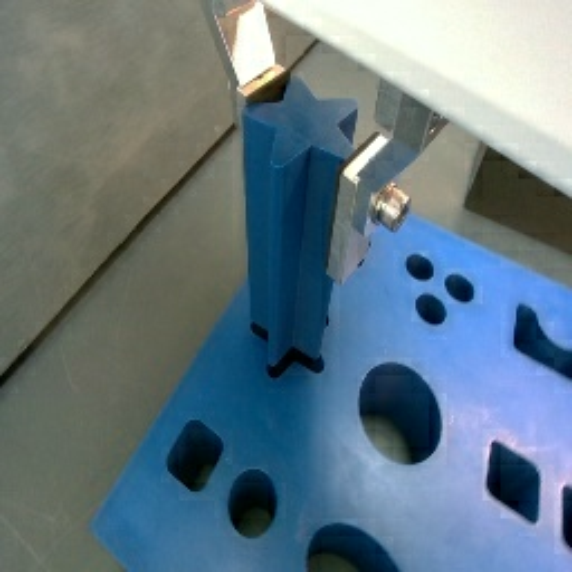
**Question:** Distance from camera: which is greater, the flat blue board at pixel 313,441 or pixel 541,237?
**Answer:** Pixel 541,237

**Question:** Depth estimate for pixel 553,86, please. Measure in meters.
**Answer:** ~0.063 m

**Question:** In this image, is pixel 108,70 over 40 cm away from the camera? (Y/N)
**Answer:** N

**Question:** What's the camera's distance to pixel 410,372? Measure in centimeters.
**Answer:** ~19.5 cm

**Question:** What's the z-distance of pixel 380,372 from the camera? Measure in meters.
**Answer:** ~0.198 m

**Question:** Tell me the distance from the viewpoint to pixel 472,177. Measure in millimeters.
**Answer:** ~334 mm

